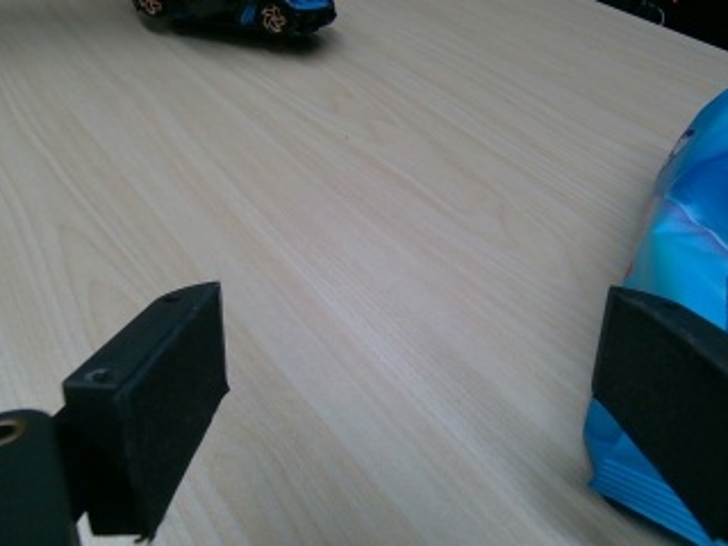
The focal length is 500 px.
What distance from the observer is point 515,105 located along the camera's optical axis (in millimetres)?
333

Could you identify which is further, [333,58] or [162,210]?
[333,58]

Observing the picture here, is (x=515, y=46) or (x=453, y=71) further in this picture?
(x=515, y=46)

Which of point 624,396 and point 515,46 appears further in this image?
point 515,46

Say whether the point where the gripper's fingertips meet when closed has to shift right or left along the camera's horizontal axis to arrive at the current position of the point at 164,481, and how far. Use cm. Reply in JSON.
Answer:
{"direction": "left", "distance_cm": 3.8}

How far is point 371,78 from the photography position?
34.3 centimetres

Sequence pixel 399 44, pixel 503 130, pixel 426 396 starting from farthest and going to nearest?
pixel 399 44, pixel 503 130, pixel 426 396

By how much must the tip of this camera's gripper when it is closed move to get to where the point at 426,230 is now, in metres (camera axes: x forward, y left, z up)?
(0.128, -0.022, 0.027)

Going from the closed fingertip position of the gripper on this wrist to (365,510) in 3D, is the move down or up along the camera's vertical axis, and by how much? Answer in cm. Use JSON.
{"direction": "down", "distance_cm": 6.6}

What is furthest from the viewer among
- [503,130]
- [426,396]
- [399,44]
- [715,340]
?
[399,44]

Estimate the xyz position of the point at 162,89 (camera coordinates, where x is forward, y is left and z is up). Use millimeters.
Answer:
(310, 127, 116)

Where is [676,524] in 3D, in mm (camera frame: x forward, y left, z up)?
(141, -90, -72)

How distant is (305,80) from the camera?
13.11 inches

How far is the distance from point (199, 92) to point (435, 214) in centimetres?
17.5

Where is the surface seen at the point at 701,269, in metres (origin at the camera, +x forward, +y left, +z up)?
(0.154, -0.106, 0.001)

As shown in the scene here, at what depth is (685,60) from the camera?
0.415 m

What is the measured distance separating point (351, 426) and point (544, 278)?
114 mm

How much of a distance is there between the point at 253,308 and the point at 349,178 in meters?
0.098

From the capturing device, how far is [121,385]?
0.208 ft

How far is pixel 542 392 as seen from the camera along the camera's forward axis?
0.184m

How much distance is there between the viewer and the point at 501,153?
11.47 inches

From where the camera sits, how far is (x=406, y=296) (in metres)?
0.210

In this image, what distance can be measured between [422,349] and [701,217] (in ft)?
0.365

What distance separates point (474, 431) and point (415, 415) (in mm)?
21

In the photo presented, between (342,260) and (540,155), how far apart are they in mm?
149

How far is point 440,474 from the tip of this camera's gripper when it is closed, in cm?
7.7

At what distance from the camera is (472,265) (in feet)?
0.743
